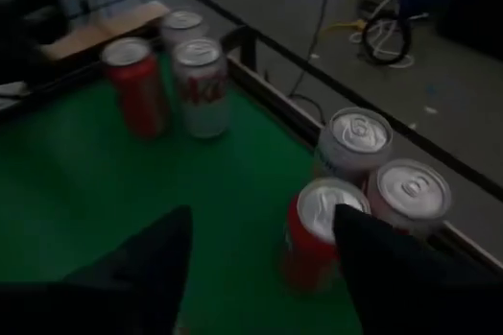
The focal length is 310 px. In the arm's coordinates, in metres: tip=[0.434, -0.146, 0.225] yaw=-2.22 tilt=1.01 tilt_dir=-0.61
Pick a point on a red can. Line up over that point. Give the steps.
Red can: pixel (316, 229)
Going straight down, the gripper lands at: (250, 333)
Error right in the image ~ 0.050 m
Error up in the image ~ 0.050 m
Image right, in the arm's axes = (cos(yaw), sin(yaw)) = (cos(-2.22), sin(-2.22)) = (-0.605, -0.797)
Image up, in the arm's axes = (-sin(yaw), cos(yaw)) = (0.797, -0.605)
Move = error right * image right + error up * image up = 0.050 * (-0.605, -0.797) + 0.050 * (0.797, -0.605) = (0.010, -0.070) m
Goal = tip + move = (0.434, -0.146) + (0.010, -0.070) = (0.444, -0.216) m
Length of the move = sqrt(0.010**2 + (-0.070)**2) = 0.071 m
Lined up already (within 0.02 m)? 0.071 >= 0.02, so no
